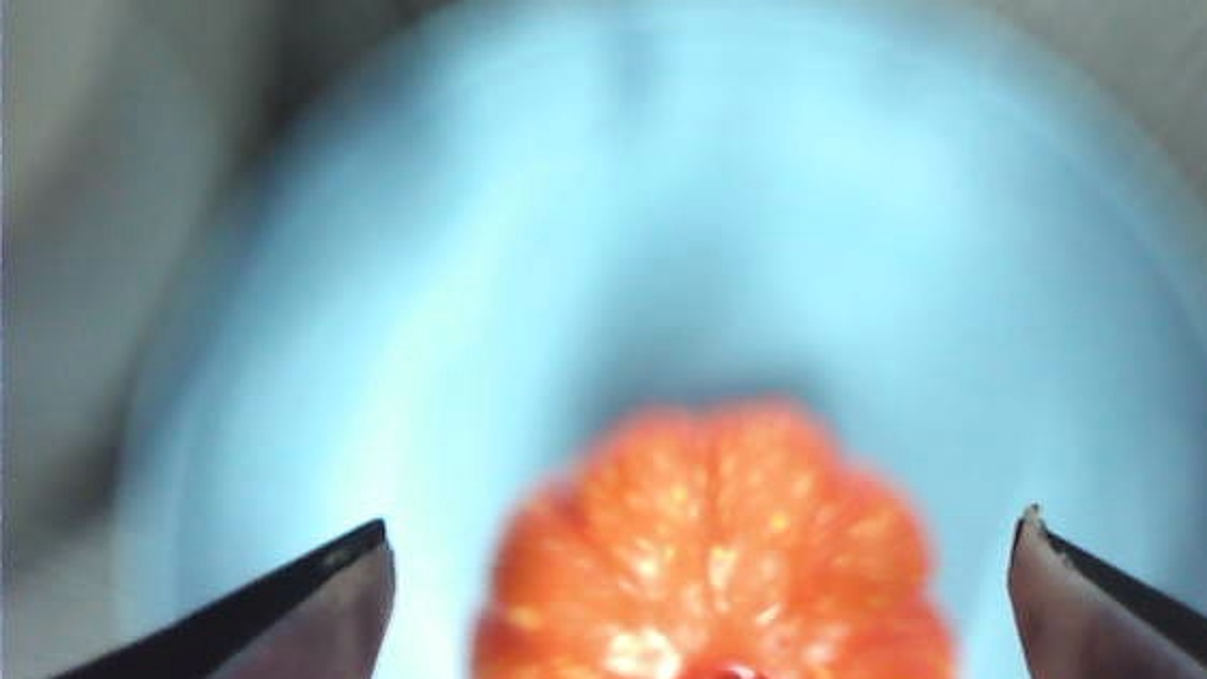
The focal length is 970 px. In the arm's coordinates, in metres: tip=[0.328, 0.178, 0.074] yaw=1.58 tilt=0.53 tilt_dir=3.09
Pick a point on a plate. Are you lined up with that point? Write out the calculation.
Plate: at (709, 211)
Where the gripper would land: (703, 544)
Offset right in the image ≈ 0.003 m
Offset up in the image ≈ 0.065 m
Image right, in the arm's axes = (cos(yaw), sin(yaw)) = (cos(1.58), sin(1.58)) = (-0.009, 1.000)
Image up, in the arm's axes = (-sin(yaw), cos(yaw)) = (-1.000, -0.009)
Move = offset right × image right + offset up × image up = 0.003 × (-0.009, 1.000) + 0.065 × (-1.000, -0.009) = (-0.065, 0.002) m
Goal = tip + move = (0.328, 0.178) + (-0.065, 0.002) = (0.263, 0.180) m
Length of the move = √((-0.065)² + 0.002²) = 0.065 m
Lined up (within 0.02 m)? 0.065 ≥ 0.02, so no
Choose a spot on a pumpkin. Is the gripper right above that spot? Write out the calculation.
Pumpkin: at (720, 652)
Where the gripper would land: (703, 544)
Offset right in the image ≈ 0.003 m
Offset up in the image ≈ -0.015 m
Image right, in the arm's axes = (cos(yaw), sin(yaw)) = (cos(1.58), sin(1.58)) = (-0.009, 1.000)
Image up, in the arm's axes = (-sin(yaw), cos(yaw)) = (-1.000, -0.009)
Move = offset right × image right + offset up × image up = 0.003 × (-0.009, 1.000) + (-0.015) × (-1.000, -0.009) = (0.015, 0.003) m
Goal = tip + move = (0.328, 0.178) + (0.015, 0.003) = (0.343, 0.181) m
Length of the move = √(0.015² + 0.003²) = 0.015 m
Lined up (within 0.02 m)? 0.015 < 0.02, so yes
